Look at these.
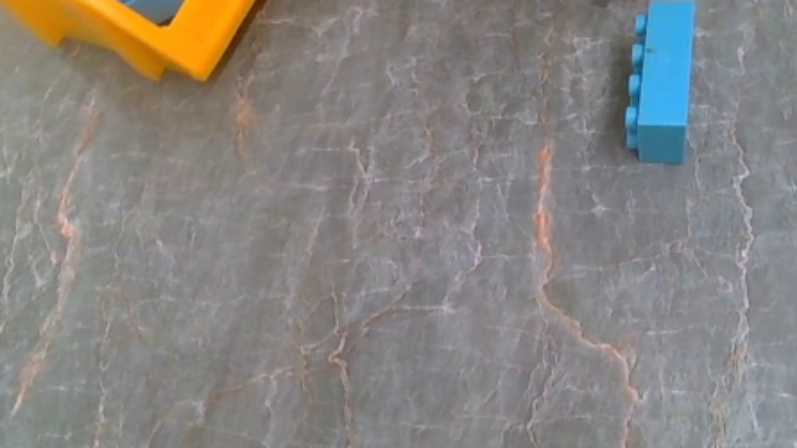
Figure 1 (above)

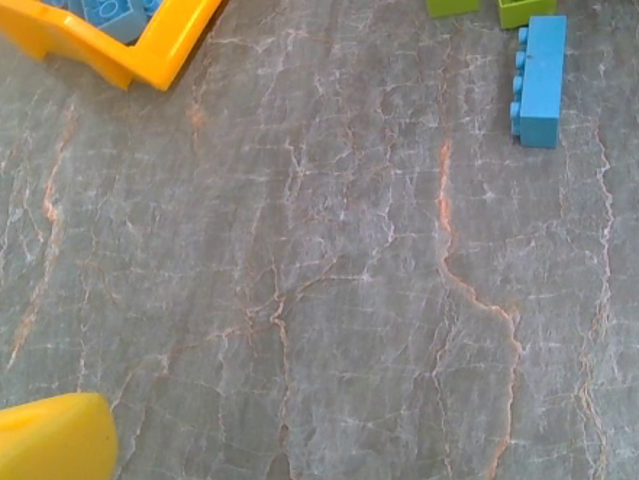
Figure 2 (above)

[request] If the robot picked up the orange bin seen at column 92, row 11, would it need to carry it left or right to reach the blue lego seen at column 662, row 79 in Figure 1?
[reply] right
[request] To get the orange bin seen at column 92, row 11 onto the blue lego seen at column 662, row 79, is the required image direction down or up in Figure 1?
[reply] down
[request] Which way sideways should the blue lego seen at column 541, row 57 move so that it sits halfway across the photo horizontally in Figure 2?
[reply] left
